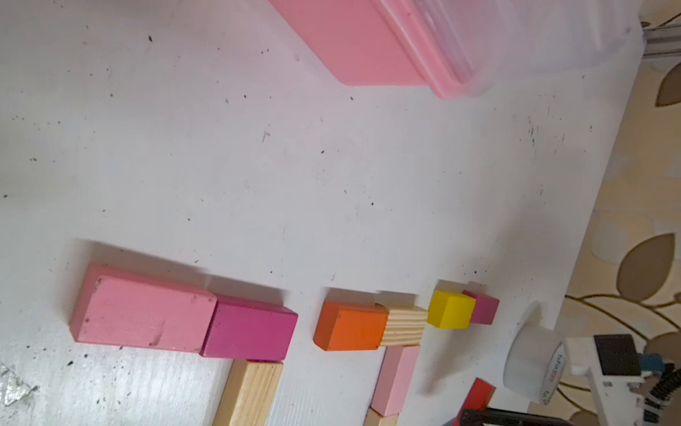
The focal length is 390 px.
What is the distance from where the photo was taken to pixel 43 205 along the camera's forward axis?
0.433 ft

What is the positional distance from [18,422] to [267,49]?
0.648 feet

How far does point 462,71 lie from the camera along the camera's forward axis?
0.610 feet

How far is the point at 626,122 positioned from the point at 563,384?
0.429 m

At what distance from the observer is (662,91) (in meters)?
0.749

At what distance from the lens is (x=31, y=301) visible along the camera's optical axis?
133 mm

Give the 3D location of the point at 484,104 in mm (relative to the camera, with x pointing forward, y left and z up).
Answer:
(377, -119, 86)

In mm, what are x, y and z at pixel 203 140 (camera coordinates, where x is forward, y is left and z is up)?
(179, 67, 32)

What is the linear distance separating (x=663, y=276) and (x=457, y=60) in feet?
2.296

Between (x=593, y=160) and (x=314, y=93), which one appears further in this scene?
(x=593, y=160)

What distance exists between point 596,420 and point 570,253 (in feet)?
0.887

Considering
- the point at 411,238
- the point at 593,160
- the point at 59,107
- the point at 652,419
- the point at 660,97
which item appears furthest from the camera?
the point at 660,97

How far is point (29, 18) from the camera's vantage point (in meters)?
0.122

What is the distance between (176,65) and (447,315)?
30.6cm

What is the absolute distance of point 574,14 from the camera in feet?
0.486

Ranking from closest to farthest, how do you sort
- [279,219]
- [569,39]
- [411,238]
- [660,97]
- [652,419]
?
[569,39]
[279,219]
[411,238]
[652,419]
[660,97]

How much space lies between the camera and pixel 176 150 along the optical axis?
0.170 m

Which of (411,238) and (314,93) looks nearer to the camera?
(314,93)

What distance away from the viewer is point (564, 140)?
54.5cm

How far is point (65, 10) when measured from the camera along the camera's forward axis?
0.130 m

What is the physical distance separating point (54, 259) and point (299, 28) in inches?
6.07

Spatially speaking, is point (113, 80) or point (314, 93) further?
point (314, 93)

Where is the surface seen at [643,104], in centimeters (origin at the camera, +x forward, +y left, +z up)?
(75.9, -48.1, 16.2)
